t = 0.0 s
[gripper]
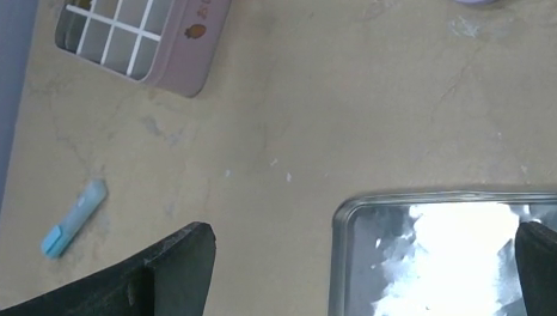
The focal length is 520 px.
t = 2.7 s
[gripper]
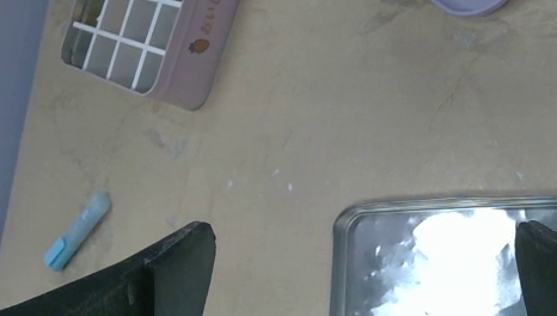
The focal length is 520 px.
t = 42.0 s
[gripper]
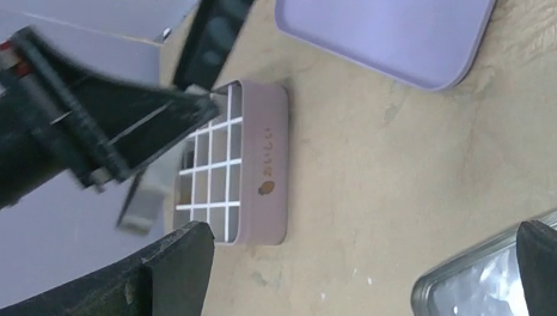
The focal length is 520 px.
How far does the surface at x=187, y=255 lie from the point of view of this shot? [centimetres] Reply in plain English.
Roughly 13.2 cm from the viewpoint.
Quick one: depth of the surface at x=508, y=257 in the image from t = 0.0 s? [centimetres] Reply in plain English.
30.2 cm, roughly.
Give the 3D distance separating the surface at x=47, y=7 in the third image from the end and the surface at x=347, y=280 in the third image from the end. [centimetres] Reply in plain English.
They're about 58.3 cm apart.
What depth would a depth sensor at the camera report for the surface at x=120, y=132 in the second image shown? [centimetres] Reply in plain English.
Looks like 62.0 cm.
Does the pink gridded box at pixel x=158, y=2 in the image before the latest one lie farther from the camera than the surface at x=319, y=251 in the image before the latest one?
yes
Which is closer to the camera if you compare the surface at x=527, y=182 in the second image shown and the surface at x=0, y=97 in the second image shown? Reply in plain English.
I'd say the surface at x=527, y=182 in the second image shown.
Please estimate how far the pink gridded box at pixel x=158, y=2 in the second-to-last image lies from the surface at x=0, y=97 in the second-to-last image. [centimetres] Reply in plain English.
The distance is about 37.7 cm.
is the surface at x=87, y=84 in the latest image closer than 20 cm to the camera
no
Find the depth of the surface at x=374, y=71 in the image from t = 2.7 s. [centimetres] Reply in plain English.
Its depth is about 40.6 cm.
